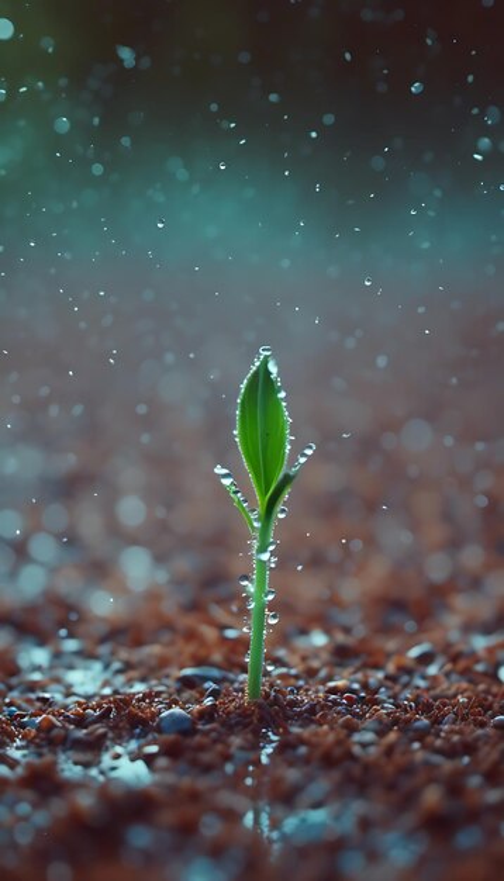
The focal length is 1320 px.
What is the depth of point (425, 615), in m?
0.259
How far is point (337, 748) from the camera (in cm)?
16.4
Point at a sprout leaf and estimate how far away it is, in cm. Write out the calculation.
Pixel: (262, 427)
Edges: (261, 351), (263, 508)
Apparent size = sqrt((263 - 261)^2 + (508 - 351)^2) = 157 px
Physical size: about 2.2 cm
Depth = focal length * physical size / apparent size = 1320 * 2.2 / 157 = 18.5 cm
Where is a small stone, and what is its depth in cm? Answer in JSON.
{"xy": [203, 676], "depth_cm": 20.6}
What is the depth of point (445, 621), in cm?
25.6
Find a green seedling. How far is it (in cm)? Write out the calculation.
Pixel: (268, 490)
Edges: (256, 698), (265, 346)
Apparent size = sqrt((265 - 256)^2 + (698 - 346)^2) = 352 px
Physical size: about 4.8 cm
Depth = focal length * physical size / apparent size = 1320 * 4.8 / 352 = 18.0 cm
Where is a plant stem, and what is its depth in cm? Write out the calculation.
Pixel: (259, 610)
Edges: (252, 700), (265, 517)
Apparent size = sqrt((265 - 252)^2 + (700 - 517)^2) = 183 px
Physical size: about 2.5 cm
Depth = focal length * physical size / apparent size = 1320 * 2.5 / 183 = 18.0 cm
